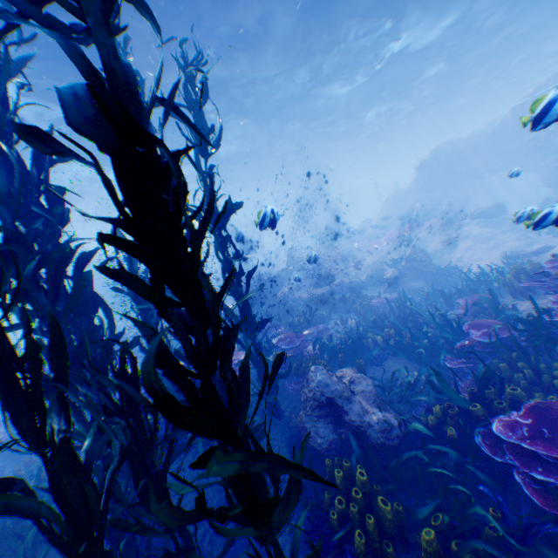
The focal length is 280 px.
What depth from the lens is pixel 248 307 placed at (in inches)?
207

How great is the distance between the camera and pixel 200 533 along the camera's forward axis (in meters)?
3.79

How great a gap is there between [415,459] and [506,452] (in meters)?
1.19

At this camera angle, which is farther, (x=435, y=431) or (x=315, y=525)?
(x=435, y=431)

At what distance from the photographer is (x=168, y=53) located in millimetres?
11453

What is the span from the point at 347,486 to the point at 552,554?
80.0 inches

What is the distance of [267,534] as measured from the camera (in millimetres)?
1986

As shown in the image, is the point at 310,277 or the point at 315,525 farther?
the point at 310,277

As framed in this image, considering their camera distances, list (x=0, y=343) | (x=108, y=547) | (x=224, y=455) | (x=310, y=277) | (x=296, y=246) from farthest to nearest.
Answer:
(x=310, y=277) > (x=296, y=246) > (x=108, y=547) > (x=0, y=343) > (x=224, y=455)

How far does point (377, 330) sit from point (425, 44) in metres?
17.3

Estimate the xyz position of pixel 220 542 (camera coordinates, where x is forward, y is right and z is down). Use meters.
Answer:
(3.69, -0.78, 3.48)

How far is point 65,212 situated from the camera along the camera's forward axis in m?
3.99

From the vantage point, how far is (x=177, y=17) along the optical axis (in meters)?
9.94

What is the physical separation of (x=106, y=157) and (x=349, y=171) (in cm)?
3698

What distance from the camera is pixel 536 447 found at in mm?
3283

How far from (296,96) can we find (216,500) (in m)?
20.2

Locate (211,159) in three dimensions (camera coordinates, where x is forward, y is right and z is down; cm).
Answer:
(2425, -587, -1034)

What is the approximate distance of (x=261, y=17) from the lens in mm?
10938

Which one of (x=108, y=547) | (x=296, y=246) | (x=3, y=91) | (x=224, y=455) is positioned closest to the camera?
(x=224, y=455)

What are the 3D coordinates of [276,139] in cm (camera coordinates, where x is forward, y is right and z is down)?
(2367, -18, -1187)

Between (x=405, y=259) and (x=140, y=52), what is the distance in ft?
49.0

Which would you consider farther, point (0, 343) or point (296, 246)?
point (296, 246)

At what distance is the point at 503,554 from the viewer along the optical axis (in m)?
2.84
